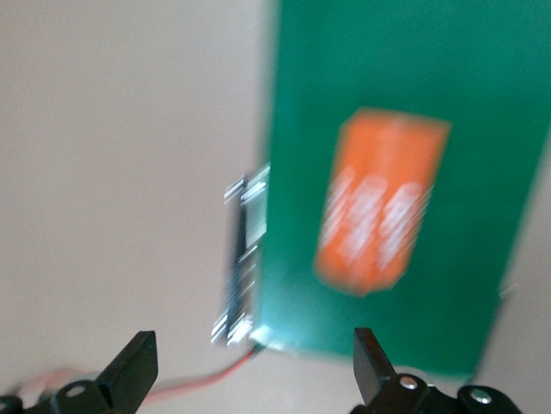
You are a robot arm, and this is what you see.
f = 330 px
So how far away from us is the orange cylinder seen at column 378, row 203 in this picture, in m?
Approx. 0.190 metres.
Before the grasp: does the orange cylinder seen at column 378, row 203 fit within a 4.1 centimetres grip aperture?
Nope.
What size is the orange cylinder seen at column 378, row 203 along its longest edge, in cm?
Approx. 11.2 centimetres.
